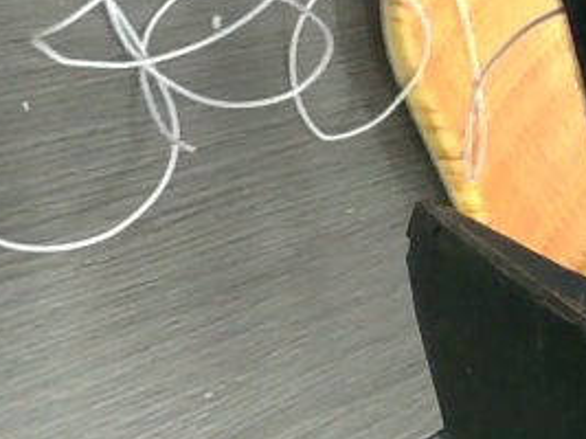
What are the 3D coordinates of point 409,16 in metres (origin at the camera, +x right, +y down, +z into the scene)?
(0.044, -0.078, 0.334)

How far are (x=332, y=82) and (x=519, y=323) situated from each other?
24.4cm

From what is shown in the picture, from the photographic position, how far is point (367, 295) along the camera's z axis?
365mm

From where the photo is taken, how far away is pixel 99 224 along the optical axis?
0.932 feet

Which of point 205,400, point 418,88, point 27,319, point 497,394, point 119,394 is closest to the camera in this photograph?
point 497,394

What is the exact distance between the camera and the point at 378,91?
14.21 inches

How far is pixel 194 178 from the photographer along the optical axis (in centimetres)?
30.6

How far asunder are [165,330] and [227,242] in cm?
3.9

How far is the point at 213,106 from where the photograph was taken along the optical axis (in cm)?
31.0

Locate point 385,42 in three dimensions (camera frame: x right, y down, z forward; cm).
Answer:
(3.8, -7.4, 36.2)

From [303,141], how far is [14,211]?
12.1cm

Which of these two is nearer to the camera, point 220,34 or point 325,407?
point 220,34

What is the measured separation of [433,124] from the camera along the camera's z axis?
1.142ft

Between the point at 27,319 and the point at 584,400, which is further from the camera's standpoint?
the point at 27,319

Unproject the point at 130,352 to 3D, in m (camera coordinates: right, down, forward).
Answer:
(-0.056, 0.045, 0.296)

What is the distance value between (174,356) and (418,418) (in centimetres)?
12.9

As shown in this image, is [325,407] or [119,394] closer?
[119,394]

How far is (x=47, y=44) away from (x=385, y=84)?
0.152 m

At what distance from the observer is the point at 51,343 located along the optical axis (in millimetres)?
277

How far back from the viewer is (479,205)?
365mm

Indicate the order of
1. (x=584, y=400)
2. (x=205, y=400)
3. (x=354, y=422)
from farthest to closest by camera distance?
(x=354, y=422)
(x=205, y=400)
(x=584, y=400)

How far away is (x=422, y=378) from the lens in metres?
0.389

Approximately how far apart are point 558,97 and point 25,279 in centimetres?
27.5
